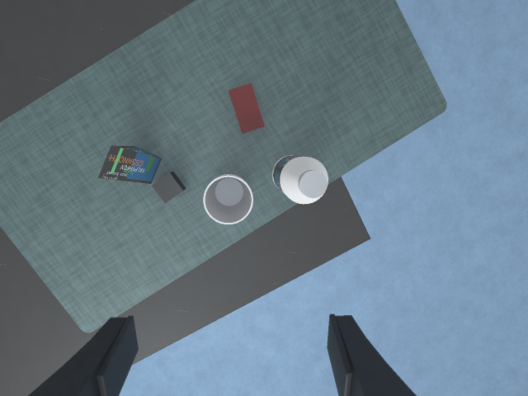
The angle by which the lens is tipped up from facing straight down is 9°.
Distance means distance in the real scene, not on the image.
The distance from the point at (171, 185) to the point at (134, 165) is 5 centimeters.
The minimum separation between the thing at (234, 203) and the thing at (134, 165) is 8 centimeters.
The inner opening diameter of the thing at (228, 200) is 6 centimeters.
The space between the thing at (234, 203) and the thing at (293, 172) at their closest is 4 centimeters.
